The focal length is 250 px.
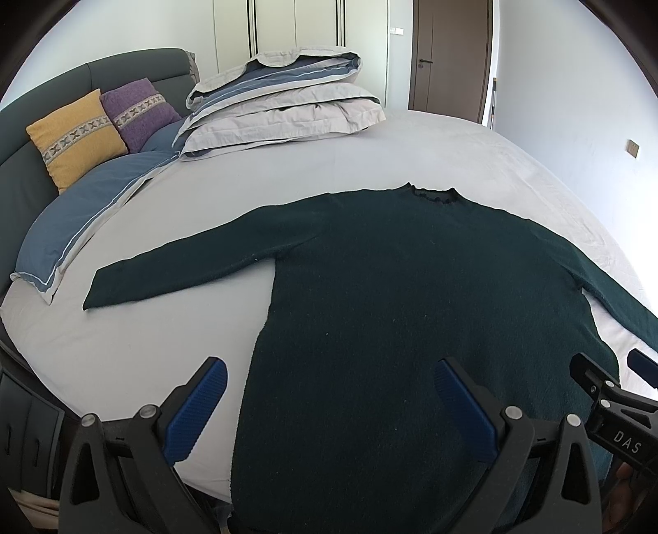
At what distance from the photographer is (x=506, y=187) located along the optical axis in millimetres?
487

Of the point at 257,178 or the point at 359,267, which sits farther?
the point at 257,178

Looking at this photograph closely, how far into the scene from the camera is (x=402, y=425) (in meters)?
0.172

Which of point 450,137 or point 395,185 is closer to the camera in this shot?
point 395,185

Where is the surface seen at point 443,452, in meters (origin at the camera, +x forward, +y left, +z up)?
(0.150, -0.090, -0.137)

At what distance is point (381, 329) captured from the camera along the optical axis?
0.238 m

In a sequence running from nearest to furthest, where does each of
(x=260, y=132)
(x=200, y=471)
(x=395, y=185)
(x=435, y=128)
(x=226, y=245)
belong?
(x=200, y=471) < (x=226, y=245) < (x=395, y=185) < (x=260, y=132) < (x=435, y=128)

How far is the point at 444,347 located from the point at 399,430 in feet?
0.309

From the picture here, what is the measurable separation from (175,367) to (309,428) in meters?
0.154

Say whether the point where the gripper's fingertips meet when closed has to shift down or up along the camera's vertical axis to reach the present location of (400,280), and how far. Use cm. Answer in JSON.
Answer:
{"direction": "up", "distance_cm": 3.5}

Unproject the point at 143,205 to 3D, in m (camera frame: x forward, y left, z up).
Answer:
(0.498, 0.492, 0.200)

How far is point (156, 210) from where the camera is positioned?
18.28 inches

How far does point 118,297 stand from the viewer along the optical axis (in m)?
0.273

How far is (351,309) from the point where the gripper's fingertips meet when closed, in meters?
0.128

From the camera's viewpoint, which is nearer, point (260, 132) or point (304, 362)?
point (304, 362)

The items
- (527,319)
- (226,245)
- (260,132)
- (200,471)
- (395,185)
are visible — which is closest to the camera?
(200,471)

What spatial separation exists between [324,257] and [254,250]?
95 millimetres

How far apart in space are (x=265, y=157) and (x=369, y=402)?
0.642 meters

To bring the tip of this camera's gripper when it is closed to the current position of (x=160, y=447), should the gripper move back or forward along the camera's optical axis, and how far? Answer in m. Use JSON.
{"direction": "back", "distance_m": 0.081}

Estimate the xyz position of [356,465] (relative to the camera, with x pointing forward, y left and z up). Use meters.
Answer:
(0.152, -0.019, -0.140)

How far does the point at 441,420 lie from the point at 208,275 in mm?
307

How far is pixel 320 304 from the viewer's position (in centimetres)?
26.2

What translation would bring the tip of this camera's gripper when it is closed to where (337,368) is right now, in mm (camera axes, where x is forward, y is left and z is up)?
(81, -6, -42)

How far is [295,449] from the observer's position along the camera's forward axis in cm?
16.2

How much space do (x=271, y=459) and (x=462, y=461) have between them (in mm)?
153

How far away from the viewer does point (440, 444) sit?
0.509 ft

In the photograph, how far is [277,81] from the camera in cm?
61.3
